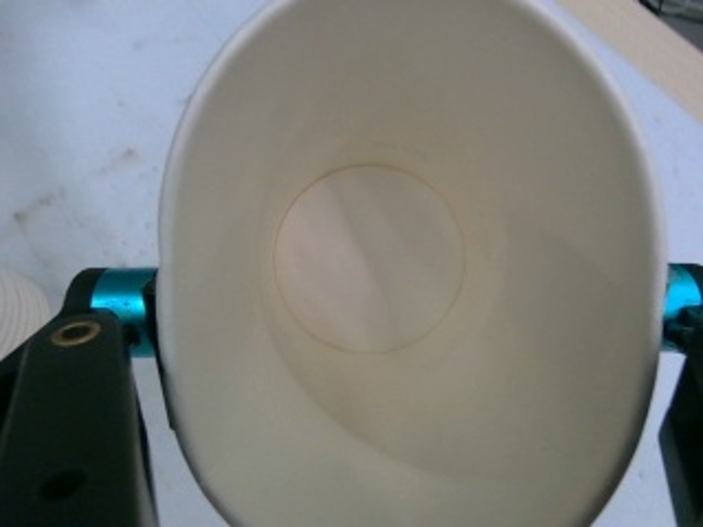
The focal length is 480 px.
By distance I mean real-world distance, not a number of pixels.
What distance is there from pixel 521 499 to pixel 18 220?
0.289 m

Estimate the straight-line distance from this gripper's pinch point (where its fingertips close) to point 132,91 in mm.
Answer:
257

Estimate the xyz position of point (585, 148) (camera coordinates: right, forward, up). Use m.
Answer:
(0.037, 0.075, 0.018)

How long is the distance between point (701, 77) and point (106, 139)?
38.8 centimetres

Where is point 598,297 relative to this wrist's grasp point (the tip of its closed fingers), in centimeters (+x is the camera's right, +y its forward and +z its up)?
(3.3, -3.6, 0.1)

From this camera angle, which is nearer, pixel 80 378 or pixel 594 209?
pixel 80 378

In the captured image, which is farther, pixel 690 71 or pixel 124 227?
pixel 690 71

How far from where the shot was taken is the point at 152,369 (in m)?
0.233

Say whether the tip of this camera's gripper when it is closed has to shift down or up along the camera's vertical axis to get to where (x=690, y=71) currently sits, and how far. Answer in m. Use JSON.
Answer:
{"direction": "up", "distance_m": 0.137}

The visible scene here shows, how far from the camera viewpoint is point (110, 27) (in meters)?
0.312

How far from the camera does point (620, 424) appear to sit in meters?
0.069

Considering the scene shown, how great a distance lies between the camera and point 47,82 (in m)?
0.294

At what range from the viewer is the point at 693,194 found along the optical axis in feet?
0.907

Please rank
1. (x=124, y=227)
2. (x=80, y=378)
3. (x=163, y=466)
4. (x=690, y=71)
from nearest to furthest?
(x=80, y=378)
(x=163, y=466)
(x=124, y=227)
(x=690, y=71)

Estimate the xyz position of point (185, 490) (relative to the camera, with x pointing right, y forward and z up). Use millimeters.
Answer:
(-75, 214, -103)

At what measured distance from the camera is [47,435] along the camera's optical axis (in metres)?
0.047

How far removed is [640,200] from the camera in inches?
2.78

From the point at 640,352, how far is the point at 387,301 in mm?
58

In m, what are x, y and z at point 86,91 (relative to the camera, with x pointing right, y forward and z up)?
(-0.165, 0.293, 0.107)

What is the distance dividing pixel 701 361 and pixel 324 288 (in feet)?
0.252

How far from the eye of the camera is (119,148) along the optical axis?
278mm

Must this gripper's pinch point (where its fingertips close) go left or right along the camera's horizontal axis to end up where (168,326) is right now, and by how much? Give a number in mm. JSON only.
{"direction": "left", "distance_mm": 33}

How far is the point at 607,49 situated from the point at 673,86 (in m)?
0.050

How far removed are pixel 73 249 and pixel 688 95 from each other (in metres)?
0.389

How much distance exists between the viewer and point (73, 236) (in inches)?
10.15

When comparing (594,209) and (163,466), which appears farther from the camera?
(163,466)

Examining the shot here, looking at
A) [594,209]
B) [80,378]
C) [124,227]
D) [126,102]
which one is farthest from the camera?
[126,102]
